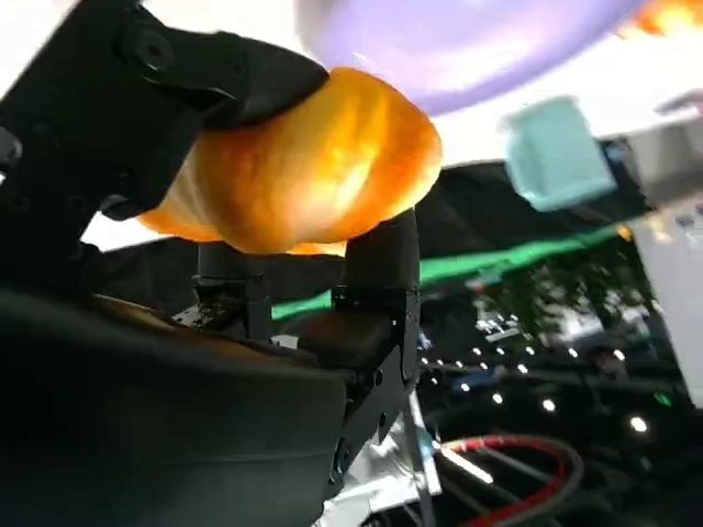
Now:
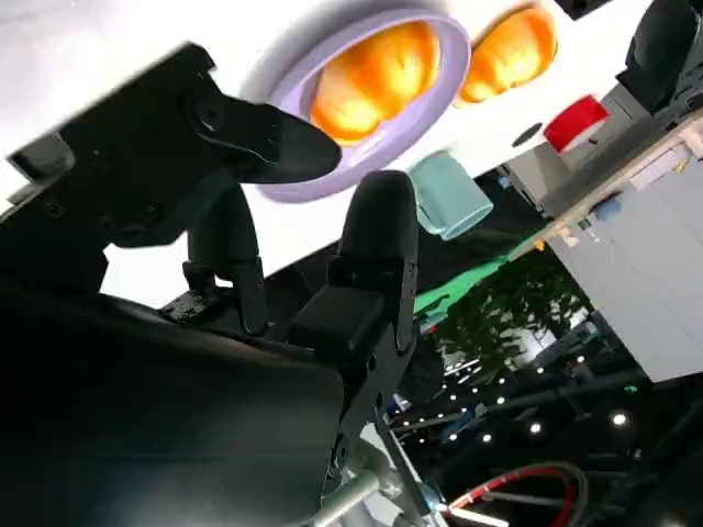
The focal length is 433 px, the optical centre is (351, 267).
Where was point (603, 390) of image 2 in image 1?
[631, 390]
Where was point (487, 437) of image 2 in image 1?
[497, 397]
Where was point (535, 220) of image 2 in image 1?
[635, 204]
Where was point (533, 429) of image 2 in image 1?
[546, 405]
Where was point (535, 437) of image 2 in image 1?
[547, 413]
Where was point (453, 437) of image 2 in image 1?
[465, 387]
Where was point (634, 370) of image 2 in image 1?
[673, 383]
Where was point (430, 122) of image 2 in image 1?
[577, 52]
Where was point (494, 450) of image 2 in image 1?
[501, 411]
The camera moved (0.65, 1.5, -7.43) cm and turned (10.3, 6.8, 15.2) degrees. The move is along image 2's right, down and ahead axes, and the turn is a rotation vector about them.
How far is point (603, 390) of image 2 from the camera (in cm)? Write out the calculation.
Match in image 1: (631, 390)
Lens distortion: small
Without the rotation = (631, 390) rotated by (-10.3, -6.8, -15.2) degrees = (607, 394)
Disparity in x = 607 - 603 = 4 px, too small to triangulate
Estimated depth ~ 409.3 cm
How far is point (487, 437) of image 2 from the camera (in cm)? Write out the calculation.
Match in image 1: (497, 397)
Lens distortion: small
Without the rotation = (497, 397) rotated by (-10.3, -6.8, -15.2) degrees = (489, 441)
Disparity in y = 441 - 437 = 4 px, too small to triangulate
Estimated depth ~ 450.4 cm
